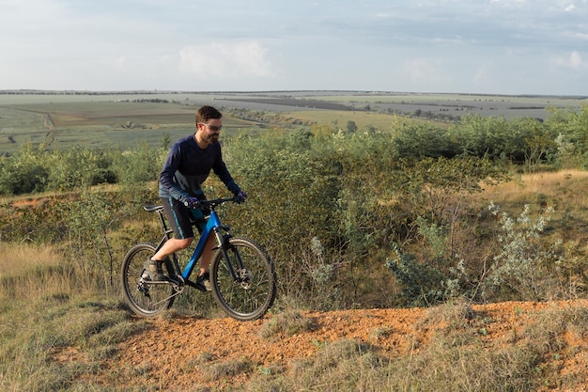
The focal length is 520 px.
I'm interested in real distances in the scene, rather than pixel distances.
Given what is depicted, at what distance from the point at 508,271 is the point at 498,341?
300 centimetres

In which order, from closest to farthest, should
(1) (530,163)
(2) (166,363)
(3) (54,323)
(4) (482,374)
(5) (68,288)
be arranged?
1. (4) (482,374)
2. (2) (166,363)
3. (3) (54,323)
4. (5) (68,288)
5. (1) (530,163)

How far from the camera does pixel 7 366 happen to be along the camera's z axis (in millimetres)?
4621

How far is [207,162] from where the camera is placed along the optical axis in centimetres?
531

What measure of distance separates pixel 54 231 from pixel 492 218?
42.0 feet

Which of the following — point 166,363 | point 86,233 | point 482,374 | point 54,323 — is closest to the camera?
point 482,374

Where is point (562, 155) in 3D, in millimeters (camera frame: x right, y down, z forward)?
(14153, -2132, 27297)

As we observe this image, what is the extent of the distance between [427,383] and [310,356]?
3.52 ft

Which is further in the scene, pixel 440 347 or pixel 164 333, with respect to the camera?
pixel 164 333

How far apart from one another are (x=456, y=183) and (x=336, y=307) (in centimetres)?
862

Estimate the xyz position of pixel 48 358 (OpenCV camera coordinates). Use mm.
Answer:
(-2295, 1518, 4832)

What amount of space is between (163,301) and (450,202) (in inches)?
414

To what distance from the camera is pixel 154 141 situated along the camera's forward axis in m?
73.9

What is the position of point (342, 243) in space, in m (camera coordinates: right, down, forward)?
(1.18, 1.15, 12.64)

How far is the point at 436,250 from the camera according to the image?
10234 millimetres

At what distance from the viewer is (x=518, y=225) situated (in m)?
16.2

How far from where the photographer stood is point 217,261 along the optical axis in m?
5.38

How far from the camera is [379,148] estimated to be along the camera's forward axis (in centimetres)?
2552

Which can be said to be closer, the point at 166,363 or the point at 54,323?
the point at 166,363

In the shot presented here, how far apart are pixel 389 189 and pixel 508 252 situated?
7.16 m

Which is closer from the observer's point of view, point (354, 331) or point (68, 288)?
point (354, 331)

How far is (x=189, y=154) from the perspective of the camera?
520 centimetres

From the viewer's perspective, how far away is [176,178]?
5359mm
